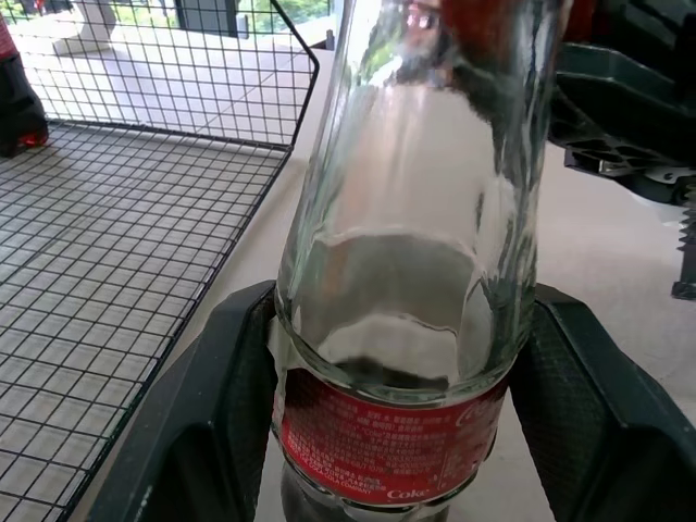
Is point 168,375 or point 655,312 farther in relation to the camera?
point 655,312

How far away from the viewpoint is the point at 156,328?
0.669ft

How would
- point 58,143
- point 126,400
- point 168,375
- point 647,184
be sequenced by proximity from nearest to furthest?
point 168,375
point 647,184
point 126,400
point 58,143

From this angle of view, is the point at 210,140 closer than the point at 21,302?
No

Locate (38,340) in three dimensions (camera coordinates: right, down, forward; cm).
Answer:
(-14.1, 3.5, 19.5)

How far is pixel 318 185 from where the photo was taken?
0.07 m

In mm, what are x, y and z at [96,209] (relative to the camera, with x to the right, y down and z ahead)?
(-160, -36, 272)

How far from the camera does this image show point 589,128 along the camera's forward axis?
85 millimetres

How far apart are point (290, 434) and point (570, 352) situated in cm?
5.2

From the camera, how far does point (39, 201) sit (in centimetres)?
27.5

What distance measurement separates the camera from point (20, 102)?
29.6cm

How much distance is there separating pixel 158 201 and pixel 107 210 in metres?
0.03

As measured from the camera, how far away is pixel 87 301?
21.3 cm

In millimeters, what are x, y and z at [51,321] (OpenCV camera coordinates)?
(-141, 27, 204)

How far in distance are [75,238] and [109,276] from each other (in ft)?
0.14

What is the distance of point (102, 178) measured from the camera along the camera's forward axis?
301 mm

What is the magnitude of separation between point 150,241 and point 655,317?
279mm

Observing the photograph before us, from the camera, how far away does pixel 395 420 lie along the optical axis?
0.223ft

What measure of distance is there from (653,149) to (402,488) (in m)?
0.08

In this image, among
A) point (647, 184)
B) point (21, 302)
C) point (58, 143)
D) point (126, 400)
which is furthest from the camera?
point (58, 143)

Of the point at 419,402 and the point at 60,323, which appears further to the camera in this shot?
the point at 60,323

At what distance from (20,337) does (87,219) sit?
9.3 centimetres

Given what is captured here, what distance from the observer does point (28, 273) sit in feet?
0.74
